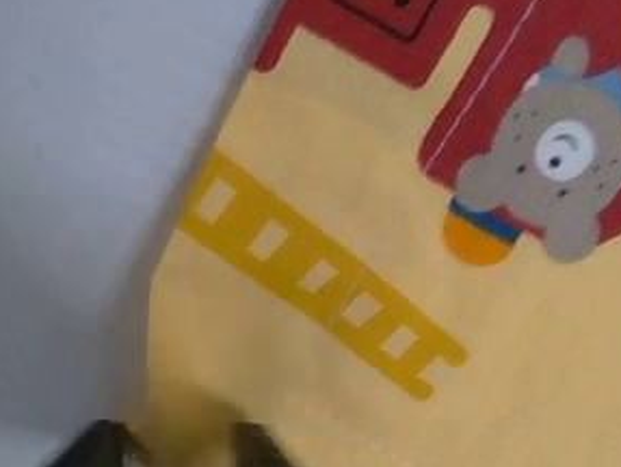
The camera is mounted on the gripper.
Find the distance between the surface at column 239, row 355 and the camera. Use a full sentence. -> Measured from the camera, the surface at column 239, row 355 is 145 mm away.
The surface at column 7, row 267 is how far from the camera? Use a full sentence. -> The image puts the surface at column 7, row 267 at a depth of 133 mm.
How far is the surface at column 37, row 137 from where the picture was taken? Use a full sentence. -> The surface at column 37, row 137 is at a depth of 128 mm.
